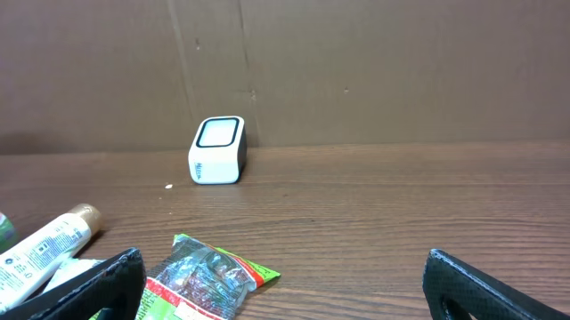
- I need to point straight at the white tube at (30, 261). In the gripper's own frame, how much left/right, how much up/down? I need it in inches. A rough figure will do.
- left: 11 inches / down: 7 inches
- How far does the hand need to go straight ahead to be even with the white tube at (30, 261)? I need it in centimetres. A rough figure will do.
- 17 centimetres
